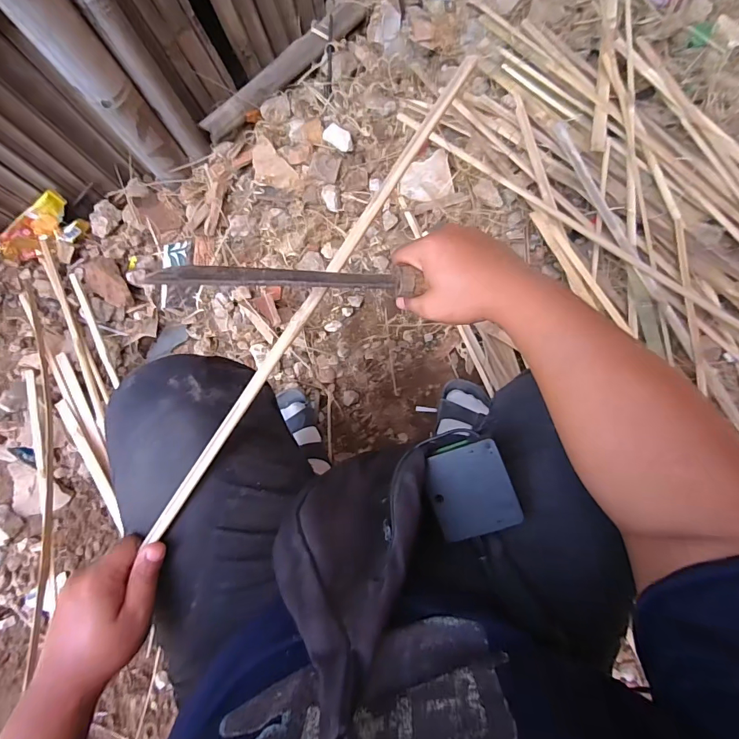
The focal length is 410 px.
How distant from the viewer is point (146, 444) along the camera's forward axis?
15.43 inches

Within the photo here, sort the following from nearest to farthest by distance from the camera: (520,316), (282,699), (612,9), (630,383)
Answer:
(282,699), (630,383), (520,316), (612,9)

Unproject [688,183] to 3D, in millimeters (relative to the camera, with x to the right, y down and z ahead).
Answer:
(580, -338, 743)

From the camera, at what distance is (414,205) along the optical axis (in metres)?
0.829

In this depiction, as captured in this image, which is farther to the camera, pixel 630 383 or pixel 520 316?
pixel 520 316

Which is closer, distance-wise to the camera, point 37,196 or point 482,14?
point 37,196

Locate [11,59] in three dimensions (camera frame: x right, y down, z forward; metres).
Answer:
(-0.533, -0.462, 0.610)

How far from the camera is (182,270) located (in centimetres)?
34.1

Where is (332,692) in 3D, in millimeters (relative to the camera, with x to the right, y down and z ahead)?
(-21, 180, 228)

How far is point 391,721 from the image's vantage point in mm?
237

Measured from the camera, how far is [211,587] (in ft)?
1.265

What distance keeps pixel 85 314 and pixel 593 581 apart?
0.900m

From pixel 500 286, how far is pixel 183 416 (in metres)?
0.315

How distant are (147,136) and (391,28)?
1.842 ft

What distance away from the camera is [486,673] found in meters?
0.263

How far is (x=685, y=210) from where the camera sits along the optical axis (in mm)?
755

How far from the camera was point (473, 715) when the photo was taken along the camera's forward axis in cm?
24.1

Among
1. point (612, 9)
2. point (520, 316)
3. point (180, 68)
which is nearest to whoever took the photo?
point (520, 316)

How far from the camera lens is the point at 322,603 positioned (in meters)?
0.285

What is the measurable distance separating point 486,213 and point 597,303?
0.915 feet

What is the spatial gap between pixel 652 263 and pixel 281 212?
2.325ft

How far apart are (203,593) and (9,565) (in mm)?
674

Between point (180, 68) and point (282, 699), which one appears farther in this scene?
point (180, 68)
